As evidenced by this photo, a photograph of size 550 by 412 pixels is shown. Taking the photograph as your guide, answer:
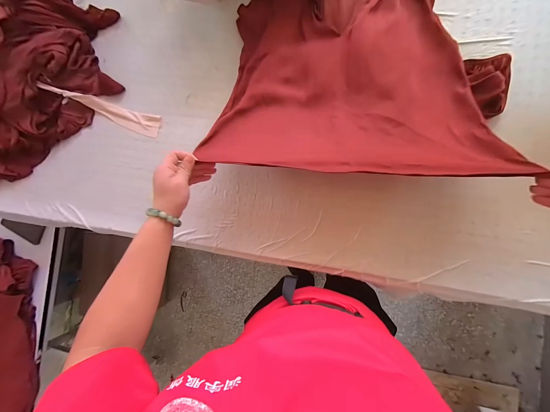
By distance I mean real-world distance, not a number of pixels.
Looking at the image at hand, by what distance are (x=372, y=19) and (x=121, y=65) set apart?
644mm

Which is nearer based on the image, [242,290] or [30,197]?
[30,197]

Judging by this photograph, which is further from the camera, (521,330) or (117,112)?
(521,330)

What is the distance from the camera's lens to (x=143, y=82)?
629 mm

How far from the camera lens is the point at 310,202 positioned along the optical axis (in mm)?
538

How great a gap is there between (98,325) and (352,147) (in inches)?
19.93

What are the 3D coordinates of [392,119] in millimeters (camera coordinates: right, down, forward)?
(229, -168, 461)

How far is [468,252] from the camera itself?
49.4cm

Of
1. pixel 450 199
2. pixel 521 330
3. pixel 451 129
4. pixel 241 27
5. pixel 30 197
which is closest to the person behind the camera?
pixel 451 129

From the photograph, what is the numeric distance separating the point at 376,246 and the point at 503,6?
0.57 m

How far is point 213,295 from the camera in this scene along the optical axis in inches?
60.39

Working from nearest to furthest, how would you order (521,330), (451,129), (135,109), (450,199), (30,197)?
(451,129)
(450,199)
(135,109)
(30,197)
(521,330)

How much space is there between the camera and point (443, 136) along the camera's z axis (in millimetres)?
428

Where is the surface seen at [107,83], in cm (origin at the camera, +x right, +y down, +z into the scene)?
(-45.7, -33.5, 64.4)

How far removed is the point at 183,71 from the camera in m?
0.61

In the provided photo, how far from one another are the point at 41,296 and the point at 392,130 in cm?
118.5

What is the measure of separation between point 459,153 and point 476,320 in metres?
1.37

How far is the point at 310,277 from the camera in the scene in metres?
1.42

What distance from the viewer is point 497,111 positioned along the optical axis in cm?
47.3

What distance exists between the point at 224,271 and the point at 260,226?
3.500 ft

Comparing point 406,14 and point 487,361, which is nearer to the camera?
point 406,14

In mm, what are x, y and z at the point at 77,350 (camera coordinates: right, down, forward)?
(-269, 196, 321)

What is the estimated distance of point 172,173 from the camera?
43.3cm
